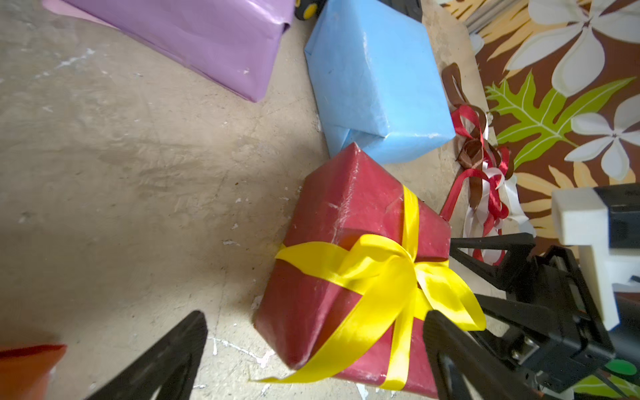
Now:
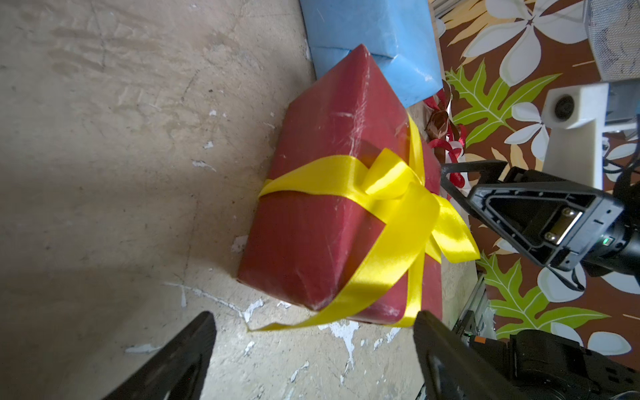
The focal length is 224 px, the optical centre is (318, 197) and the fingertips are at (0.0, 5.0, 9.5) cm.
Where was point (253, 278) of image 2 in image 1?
[263, 333]
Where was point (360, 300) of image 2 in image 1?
[331, 366]
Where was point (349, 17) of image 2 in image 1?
[347, 103]
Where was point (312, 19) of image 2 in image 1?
[321, 101]
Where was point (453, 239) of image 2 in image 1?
[450, 308]
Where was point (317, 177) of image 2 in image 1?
[306, 259]
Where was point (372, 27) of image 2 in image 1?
[365, 112]
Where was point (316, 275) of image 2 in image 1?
[296, 342]
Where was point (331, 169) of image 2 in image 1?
[316, 254]
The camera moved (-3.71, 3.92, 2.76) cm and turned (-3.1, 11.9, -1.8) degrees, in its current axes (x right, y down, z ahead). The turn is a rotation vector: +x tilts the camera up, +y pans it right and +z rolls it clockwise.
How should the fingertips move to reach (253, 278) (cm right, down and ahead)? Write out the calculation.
In image 1: (263, 333)
Lens distortion: small, but non-square pixels can throw off triangulation
Depth ≈ 12.3 cm
Right of the camera ≈ -3.5 cm
Down from the camera ≈ 4.1 cm
From the fingertips = (right, down, depth) - fingertips = (-3.5, 4.1, 12.3) - (0.0, 5.0, 9.5) = (-3.5, -0.9, 2.8) cm
Between the fingers? no
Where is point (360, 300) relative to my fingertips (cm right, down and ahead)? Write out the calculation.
In image 1: (331, 366)
Lens distortion: small
Corrected for the turn = (331, 366) rotated by (3.1, -11.9, 1.8) degrees = (280, 349)
Parallax in x = 280 - 360 = -80 px
Pixels from centre = 280 - 318 = -38 px
Depth = (focal length * move right - pixels from centre * move ahead) / parallax = (224 * (-3.71) - (-38) * 2.76) / (-80) = (-831.04 - (-104.88)) / (-80) = -726.16 / (-80) = 9.1 cm
Right of the camera ≈ 1.7 cm
Down from the camera ≈ 3.9 cm
From the fingertips = (right, down, depth) - fingertips = (1.7, 3.9, 9.1) - (0.0, 5.0, 9.5) = (1.7, -1.1, -0.4) cm
Between the fingers? maybe
